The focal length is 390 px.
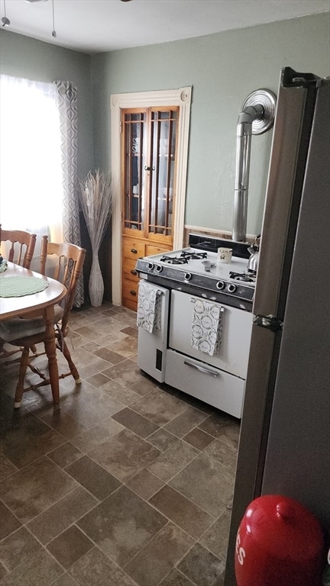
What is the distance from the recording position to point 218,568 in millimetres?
1569

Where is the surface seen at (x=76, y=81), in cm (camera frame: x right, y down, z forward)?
(-86, -206, 381)

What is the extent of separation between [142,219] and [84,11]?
175 cm

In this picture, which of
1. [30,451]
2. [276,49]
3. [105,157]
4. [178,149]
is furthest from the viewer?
[105,157]

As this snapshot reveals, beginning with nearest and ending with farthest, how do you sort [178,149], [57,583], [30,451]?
[57,583], [30,451], [178,149]

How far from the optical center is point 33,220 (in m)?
3.72

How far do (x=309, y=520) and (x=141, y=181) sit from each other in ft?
11.0

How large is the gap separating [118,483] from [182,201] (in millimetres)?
2365

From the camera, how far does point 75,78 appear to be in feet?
12.4

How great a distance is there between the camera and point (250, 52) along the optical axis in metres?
2.80

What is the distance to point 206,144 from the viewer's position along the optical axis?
321 cm

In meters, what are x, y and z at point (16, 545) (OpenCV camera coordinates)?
(-0.61, 1.04, 1.62)

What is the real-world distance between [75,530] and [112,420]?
0.78 m

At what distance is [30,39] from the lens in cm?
335

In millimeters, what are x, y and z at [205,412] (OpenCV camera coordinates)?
(269, 788, 2586)

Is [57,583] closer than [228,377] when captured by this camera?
Yes

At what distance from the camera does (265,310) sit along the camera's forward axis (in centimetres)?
108

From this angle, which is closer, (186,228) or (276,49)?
(276,49)

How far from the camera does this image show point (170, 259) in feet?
9.20

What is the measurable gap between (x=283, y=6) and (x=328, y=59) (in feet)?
1.39

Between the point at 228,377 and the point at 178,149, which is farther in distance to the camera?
the point at 178,149

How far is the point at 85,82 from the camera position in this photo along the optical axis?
12.8 ft

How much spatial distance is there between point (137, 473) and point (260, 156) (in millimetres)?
2274
